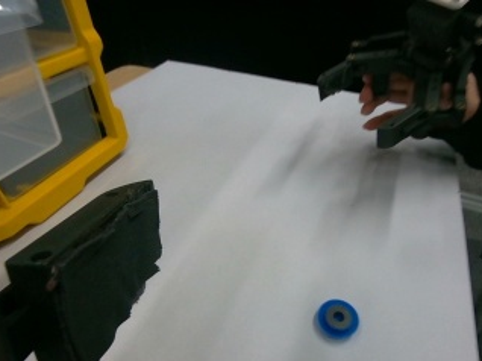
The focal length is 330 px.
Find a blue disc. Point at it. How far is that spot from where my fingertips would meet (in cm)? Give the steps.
Where the fingertips would meet: at (317, 204), depth ~ 11.4 cm
Blue disc: at (337, 317), depth ~ 23.3 cm
Forward = object depth - fingertip depth = 23.3 - 11.4 = 11.9 cm
Right of the fingertips ~ 2.4 cm
Down from the fingertips ~ 8.8 cm
Distance = sqrt(forward**2 + right**2 + down**2) = sqrt(11.9**2 + 2.4**2 + 8.8**2) = 15.0 cm
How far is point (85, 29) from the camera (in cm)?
29.1
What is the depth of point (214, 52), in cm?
61.3
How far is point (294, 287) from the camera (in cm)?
25.6
